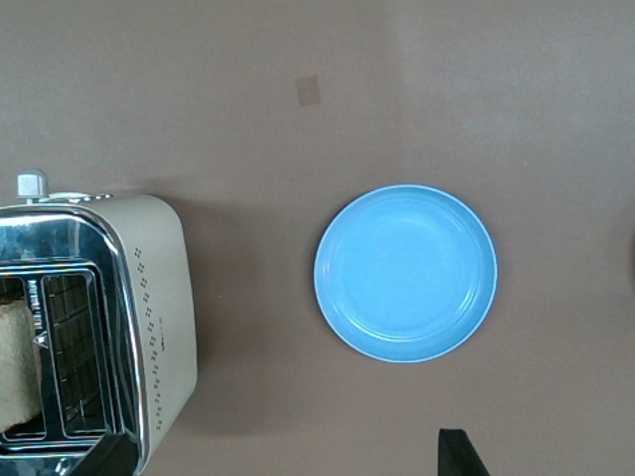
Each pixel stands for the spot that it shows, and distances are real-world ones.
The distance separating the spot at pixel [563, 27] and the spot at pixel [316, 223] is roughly 337 millimeters.
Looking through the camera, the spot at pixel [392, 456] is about 619 millimeters away.
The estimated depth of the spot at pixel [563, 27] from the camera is 546 millimeters.
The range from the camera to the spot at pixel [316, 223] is 583 millimeters.
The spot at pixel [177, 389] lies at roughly 518 millimeters from the camera.
